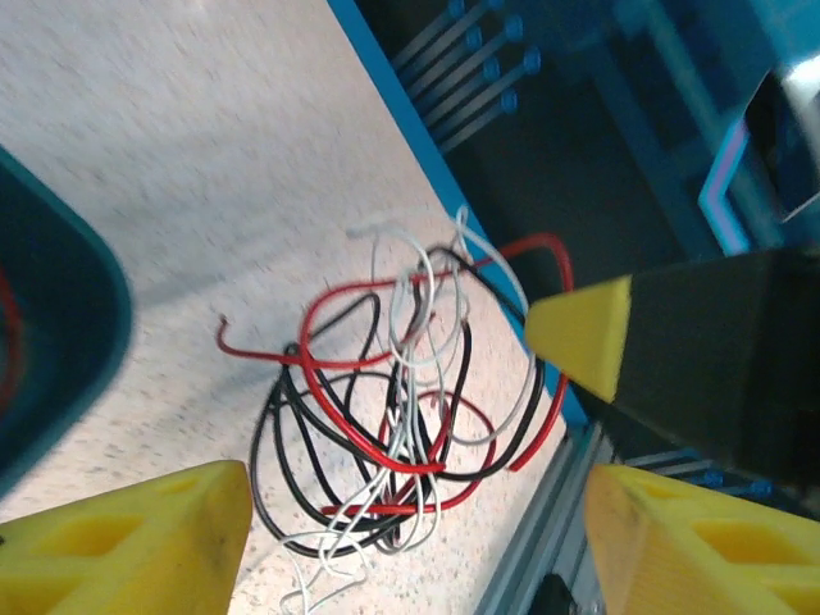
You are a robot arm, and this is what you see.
Q1. How far should I advance the hand so its fingertips are level with the teal bin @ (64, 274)?
A) 0.113 m B) 0.053 m
A1. A) 0.113 m

Q2. What lateral correction lines the TCP up with the teal bin?
A) 0.142 m to the left B) 0.142 m to the right
A2. A) 0.142 m to the left

